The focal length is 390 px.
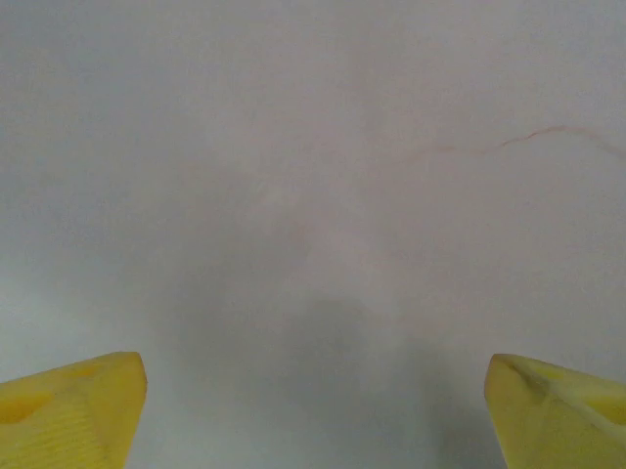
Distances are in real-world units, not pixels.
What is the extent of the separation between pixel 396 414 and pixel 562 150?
0.406 ft

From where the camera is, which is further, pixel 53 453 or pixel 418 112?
pixel 418 112

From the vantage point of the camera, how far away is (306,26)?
6.79 inches

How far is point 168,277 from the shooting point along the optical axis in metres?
0.148

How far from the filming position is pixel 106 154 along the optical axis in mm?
161

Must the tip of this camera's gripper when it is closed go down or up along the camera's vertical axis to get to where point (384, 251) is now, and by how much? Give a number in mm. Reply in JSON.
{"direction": "up", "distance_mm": 27}

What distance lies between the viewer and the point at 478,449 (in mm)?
132

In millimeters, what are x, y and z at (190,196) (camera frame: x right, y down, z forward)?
(-49, -15, 156)

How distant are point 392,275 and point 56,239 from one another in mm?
134

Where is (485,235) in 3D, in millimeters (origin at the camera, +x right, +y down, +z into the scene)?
(68, 1, 149)

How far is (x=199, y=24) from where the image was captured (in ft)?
0.573

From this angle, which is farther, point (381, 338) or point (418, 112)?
point (418, 112)

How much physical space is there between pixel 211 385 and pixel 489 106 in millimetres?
157

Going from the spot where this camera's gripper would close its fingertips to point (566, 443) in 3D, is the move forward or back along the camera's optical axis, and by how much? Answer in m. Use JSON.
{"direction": "back", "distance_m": 0.027}

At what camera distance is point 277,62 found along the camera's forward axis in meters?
0.169

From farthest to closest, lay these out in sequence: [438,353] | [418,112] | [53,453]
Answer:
[418,112] > [438,353] > [53,453]

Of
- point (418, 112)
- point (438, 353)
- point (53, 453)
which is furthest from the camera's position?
point (418, 112)

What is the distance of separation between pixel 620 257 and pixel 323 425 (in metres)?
0.128

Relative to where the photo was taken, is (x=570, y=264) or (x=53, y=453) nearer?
(x=53, y=453)

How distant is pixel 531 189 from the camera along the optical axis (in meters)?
0.152

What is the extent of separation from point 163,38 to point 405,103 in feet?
0.370

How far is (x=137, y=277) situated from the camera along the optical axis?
0.149m

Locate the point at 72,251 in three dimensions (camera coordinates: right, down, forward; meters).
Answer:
(-0.095, 0.007, 0.152)

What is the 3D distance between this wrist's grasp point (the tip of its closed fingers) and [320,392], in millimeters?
49

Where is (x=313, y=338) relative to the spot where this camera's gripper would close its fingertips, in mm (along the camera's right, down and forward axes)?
(0, 5, 48)

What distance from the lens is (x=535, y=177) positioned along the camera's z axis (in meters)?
0.153

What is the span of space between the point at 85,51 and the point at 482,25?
0.180 metres
